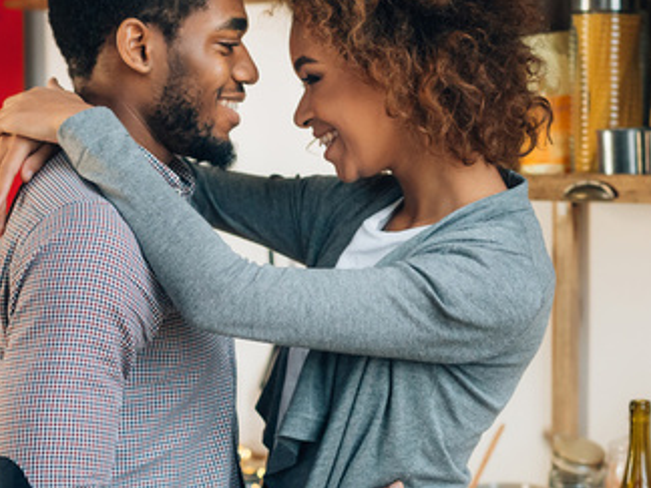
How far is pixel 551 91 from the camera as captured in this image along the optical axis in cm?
233

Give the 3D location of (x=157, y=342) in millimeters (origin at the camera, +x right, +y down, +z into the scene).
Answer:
(-167, 98, 1535)

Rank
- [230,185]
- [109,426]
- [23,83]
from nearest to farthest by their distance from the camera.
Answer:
[109,426] < [230,185] < [23,83]

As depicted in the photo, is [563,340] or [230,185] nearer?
[230,185]

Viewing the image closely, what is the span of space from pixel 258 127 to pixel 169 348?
5.34 ft

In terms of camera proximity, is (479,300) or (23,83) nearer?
(479,300)

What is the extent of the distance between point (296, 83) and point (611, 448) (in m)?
1.06

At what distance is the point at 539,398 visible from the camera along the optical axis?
2.72m

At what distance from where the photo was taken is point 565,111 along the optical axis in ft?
7.56

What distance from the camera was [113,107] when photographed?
1.64 meters

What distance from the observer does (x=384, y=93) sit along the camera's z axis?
5.39 ft

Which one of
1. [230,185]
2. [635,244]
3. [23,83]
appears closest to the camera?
[230,185]

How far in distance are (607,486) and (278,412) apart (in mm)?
871

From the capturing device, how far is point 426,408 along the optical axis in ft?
5.11

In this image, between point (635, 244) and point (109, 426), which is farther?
point (635, 244)

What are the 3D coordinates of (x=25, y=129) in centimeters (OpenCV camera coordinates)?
(-30, -12, 156)

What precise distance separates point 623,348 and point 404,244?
1069 millimetres

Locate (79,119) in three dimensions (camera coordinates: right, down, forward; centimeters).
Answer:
(-24, -12, 150)

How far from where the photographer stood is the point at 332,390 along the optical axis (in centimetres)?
160

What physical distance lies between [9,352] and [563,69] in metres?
1.16

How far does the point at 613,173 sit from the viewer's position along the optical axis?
7.16 feet

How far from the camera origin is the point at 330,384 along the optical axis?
160 cm

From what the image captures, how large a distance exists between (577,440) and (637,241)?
13.9 inches
